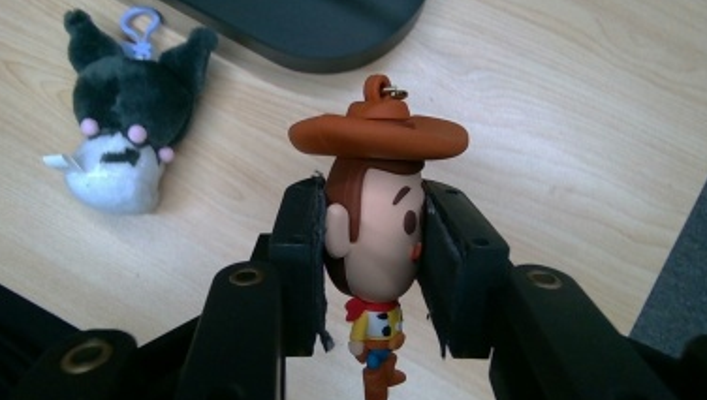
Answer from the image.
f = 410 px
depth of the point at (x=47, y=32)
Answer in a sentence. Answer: The range from the camera to the point at (x=47, y=32) is 28.6 cm.
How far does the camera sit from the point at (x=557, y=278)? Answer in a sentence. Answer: Measured from the camera, the point at (x=557, y=278) is 7.3 cm away.
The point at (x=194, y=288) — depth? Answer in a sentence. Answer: The point at (x=194, y=288) is at a depth of 28.0 cm.
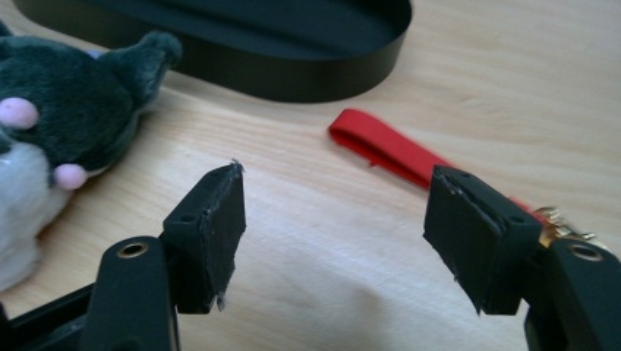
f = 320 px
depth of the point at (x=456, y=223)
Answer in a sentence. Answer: The range from the camera to the point at (x=456, y=223) is 8.4 cm.
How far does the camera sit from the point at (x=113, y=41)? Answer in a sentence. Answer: Measured from the camera, the point at (x=113, y=41) is 19.3 cm away.
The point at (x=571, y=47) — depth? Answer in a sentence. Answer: The point at (x=571, y=47) is at a depth of 26.2 cm.
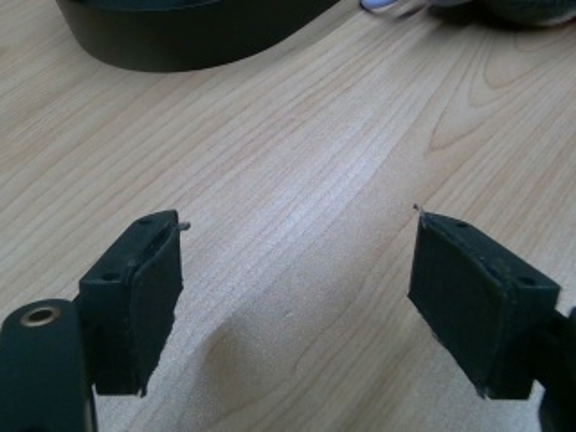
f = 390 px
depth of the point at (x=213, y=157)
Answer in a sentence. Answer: The range from the camera to the point at (x=213, y=157) is 15.5 cm.
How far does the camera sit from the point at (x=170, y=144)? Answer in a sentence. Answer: Measured from the camera, the point at (x=170, y=144) is 16.1 cm away.
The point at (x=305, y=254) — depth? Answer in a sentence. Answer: The point at (x=305, y=254) is at a depth of 13.0 cm.
